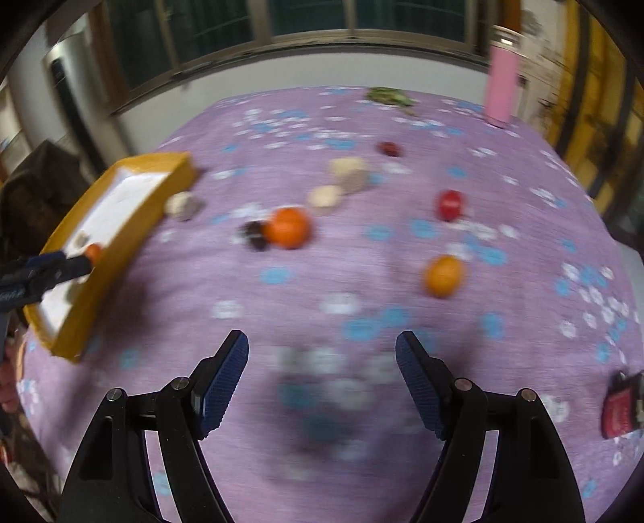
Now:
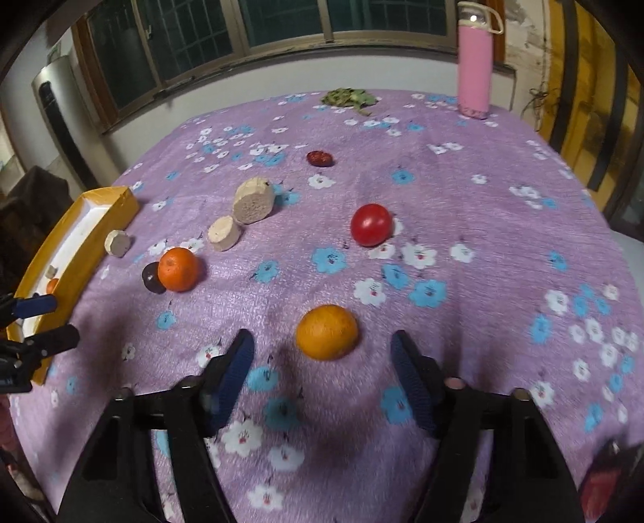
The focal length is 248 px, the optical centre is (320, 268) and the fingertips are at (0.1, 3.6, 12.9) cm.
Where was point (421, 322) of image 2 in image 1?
[495, 275]
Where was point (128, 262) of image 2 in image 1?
[201, 224]
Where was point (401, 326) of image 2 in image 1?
[484, 276]
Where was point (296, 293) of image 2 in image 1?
[407, 251]
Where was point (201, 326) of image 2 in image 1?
[322, 278]
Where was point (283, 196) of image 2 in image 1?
[368, 176]
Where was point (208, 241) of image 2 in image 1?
[309, 207]
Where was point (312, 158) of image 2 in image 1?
[385, 148]
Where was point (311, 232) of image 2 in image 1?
[404, 207]
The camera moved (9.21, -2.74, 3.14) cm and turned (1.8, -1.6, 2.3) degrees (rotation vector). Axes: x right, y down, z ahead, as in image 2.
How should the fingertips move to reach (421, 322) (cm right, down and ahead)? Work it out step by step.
In image 1: (495, 275)
Lens distortion: too large to triangulate
Depth ≈ 13.6 cm
Right of the camera ≈ 6.0 cm
Down from the camera ≈ 3.2 cm
From the fingertips = (right, down, depth) - fingertips = (6.0, 3.2, 13.6) - (0.1, 3.6, 12.9) = (5.9, -0.4, 0.7) cm
Would the fingertips close on that exact spot? no
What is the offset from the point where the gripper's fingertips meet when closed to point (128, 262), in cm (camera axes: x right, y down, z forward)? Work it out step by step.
In image 1: (201, 224)
Lens distortion: too large to triangulate
Depth ≈ 21.5 cm
Right of the camera ≈ -21.4 cm
Down from the camera ≈ -0.7 cm
From the fingertips = (right, down, depth) - fingertips = (-21.4, -0.7, 21.5) - (0.1, 3.6, 12.9) = (-21.5, -4.3, 8.6) cm
Would the fingertips close on that exact spot? no
